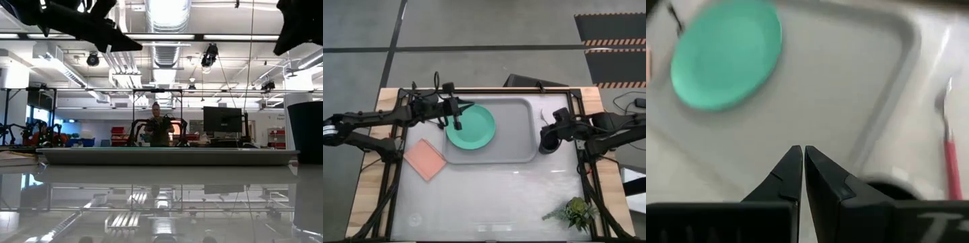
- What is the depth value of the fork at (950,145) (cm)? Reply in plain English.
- About 25.0 centimeters from the camera.
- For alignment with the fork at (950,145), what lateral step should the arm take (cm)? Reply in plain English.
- My estimate is 17.9 centimeters to the right.
